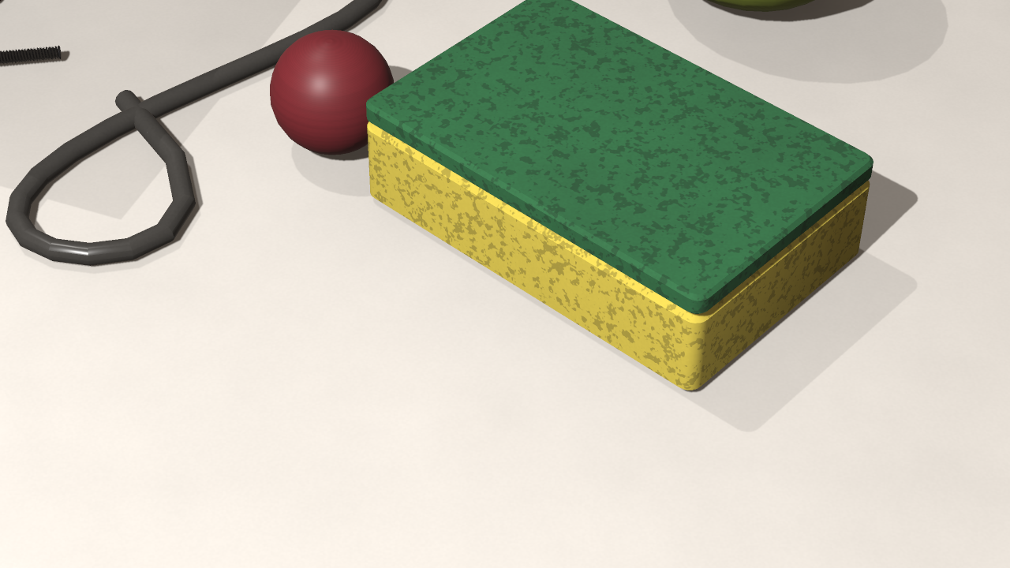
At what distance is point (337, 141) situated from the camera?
20.94 inches

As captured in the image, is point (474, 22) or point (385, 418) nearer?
point (385, 418)

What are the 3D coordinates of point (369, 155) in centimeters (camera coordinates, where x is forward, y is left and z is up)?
(52.3, 3.5, 3.3)

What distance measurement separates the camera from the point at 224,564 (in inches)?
17.47

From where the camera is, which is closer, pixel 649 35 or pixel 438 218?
pixel 438 218

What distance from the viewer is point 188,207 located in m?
0.525

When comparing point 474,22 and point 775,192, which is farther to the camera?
point 474,22

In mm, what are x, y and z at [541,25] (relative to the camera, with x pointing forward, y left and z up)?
(538, -10, 68)

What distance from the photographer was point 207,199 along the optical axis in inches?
21.00

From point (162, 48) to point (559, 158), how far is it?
0.144 m

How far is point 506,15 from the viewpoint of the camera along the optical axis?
541mm

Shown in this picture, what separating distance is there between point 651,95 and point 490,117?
4.2 centimetres

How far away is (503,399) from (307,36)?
0.386ft

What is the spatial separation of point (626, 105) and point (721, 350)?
7.1 cm

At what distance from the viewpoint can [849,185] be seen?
1.616ft

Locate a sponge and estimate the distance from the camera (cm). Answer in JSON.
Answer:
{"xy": [619, 184], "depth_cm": 49.0}

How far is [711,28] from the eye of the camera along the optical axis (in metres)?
0.592

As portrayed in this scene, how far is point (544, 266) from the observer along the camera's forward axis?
494 mm
